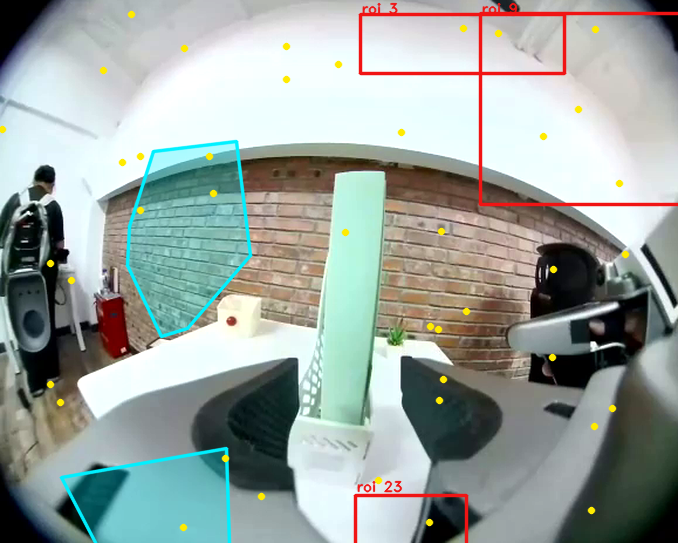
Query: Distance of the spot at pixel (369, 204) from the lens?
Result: approx. 115 millimeters
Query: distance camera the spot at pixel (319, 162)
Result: approx. 681 millimeters
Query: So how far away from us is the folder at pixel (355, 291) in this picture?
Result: approx. 121 millimeters
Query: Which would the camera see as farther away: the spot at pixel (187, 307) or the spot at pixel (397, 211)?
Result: the spot at pixel (187, 307)
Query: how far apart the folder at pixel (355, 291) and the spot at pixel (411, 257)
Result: approx. 600 millimeters
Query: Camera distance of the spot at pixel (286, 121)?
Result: approx. 553 millimeters
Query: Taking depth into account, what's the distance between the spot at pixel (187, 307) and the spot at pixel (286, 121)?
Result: approx. 1035 millimeters
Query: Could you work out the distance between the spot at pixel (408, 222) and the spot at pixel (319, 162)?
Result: approx. 448 millimeters
